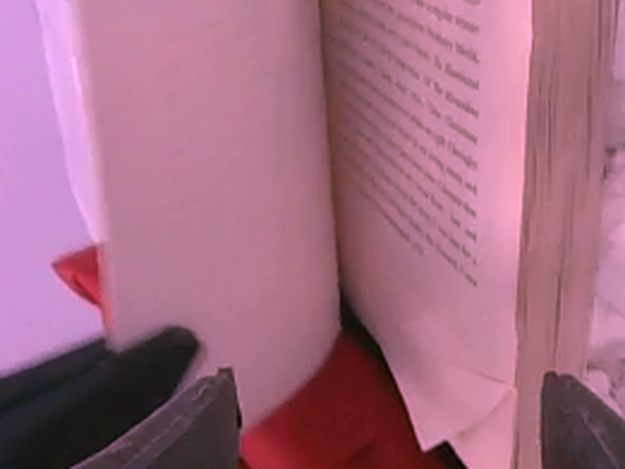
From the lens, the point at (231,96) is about 0.24 m away.
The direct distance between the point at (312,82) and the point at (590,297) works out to 0.10 m.
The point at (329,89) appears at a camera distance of 0.29 m.
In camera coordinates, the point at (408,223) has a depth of 0.26 m.
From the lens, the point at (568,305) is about 0.22 m away.
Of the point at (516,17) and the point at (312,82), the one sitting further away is the point at (312,82).
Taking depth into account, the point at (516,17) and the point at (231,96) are 0.08 m apart.
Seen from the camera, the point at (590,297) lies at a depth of 0.22 m.
